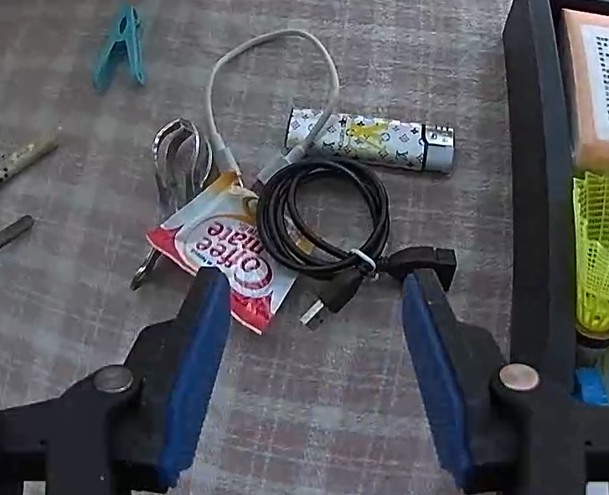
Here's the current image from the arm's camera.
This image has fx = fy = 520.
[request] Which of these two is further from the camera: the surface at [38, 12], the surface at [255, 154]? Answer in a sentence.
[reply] Measured from the camera, the farther of the surface at [38, 12] and the surface at [255, 154] is the surface at [38, 12].
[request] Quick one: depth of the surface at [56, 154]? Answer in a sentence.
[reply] The image puts the surface at [56, 154] at a depth of 0.264 metres.
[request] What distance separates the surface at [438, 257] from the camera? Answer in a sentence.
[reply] The surface at [438, 257] is at a depth of 0.217 metres.
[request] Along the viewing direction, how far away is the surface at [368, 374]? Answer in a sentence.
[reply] Seen from the camera, the surface at [368, 374] lies at a depth of 0.224 metres.
